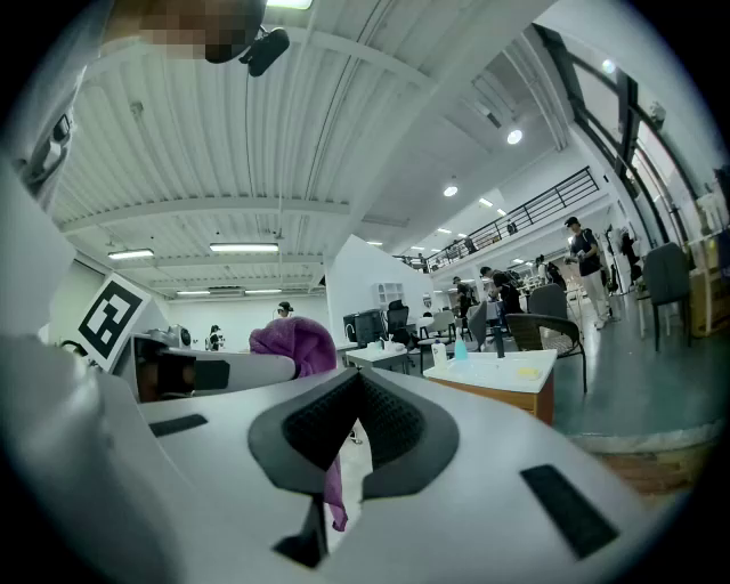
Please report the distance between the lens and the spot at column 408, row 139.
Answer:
123.1 centimetres
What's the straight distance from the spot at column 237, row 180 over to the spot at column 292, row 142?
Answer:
85.0 centimetres
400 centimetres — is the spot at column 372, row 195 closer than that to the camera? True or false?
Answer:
True
